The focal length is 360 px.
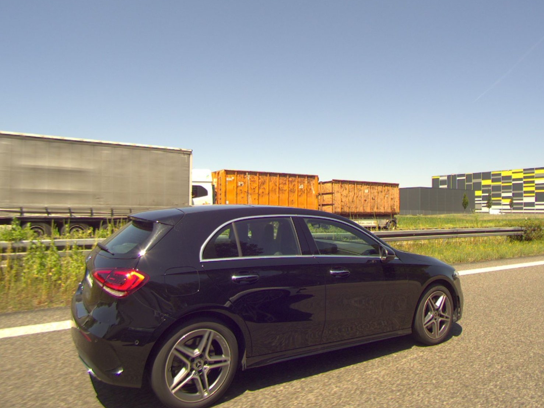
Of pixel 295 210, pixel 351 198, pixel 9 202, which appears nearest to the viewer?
pixel 9 202

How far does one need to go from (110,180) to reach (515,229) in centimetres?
1626

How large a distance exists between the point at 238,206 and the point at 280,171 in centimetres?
353

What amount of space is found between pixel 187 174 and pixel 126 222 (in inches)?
128

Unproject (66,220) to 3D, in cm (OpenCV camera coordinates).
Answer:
(-794, 59, 1377)

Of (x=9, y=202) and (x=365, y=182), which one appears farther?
(x=365, y=182)

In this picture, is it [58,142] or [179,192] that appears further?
[179,192]

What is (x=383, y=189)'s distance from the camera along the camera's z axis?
28.7 m

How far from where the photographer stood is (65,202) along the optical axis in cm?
1337

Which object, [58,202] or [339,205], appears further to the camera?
[339,205]

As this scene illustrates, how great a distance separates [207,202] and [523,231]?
1327 cm

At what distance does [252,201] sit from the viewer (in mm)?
22354

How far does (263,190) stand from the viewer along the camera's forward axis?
22.8 m

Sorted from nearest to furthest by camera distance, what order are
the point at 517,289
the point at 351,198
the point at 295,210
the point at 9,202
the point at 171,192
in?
the point at 517,289, the point at 9,202, the point at 171,192, the point at 295,210, the point at 351,198

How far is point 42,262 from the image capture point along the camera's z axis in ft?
9.64

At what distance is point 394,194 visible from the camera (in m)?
29.3

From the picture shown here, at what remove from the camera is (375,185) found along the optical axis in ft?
92.7

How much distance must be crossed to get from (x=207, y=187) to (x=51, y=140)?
6.36 meters

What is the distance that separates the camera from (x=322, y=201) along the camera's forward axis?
25335 millimetres

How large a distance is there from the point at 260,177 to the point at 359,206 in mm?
8750

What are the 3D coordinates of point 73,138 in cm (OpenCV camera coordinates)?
(-757, -240, 1360)

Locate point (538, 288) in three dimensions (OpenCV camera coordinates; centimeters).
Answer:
(493, 150, 686)

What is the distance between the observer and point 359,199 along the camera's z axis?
2727 cm
